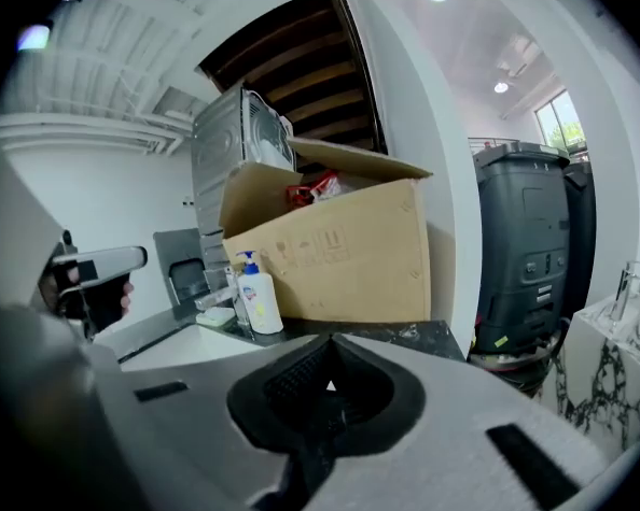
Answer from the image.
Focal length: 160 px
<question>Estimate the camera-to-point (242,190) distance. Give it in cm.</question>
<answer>Close to 45.3 cm.</answer>
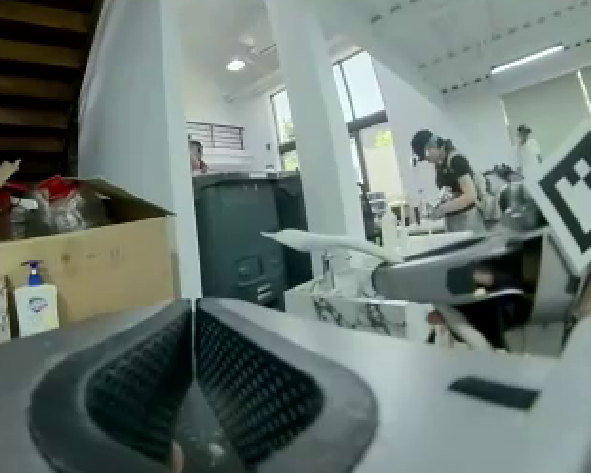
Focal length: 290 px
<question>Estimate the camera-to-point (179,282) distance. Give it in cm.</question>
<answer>Close to 104.1 cm.</answer>
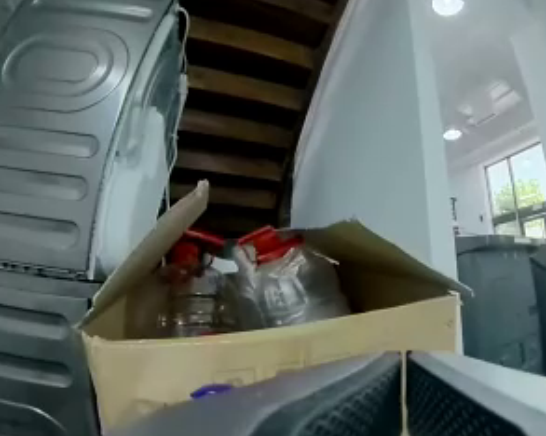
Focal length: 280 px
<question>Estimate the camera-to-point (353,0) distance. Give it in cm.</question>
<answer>Close to 150.5 cm.</answer>
